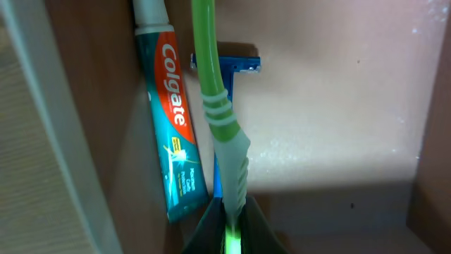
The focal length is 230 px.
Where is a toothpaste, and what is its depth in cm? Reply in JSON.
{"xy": [185, 188], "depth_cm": 15.9}
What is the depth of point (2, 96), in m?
0.150
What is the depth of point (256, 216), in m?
0.074
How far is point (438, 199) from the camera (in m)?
0.159
